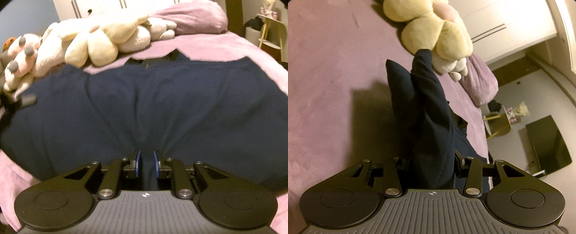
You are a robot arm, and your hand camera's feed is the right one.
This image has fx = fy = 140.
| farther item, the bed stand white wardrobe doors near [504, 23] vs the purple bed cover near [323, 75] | bed stand white wardrobe doors |
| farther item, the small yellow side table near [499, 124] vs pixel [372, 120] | small yellow side table near [499, 124] |
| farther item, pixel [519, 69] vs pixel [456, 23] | pixel [519, 69] |
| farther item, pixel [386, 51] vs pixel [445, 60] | pixel [445, 60] |
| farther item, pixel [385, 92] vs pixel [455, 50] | pixel [455, 50] |
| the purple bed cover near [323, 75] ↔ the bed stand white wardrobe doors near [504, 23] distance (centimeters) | 237.7 |
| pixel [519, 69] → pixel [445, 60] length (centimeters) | 361.2 |
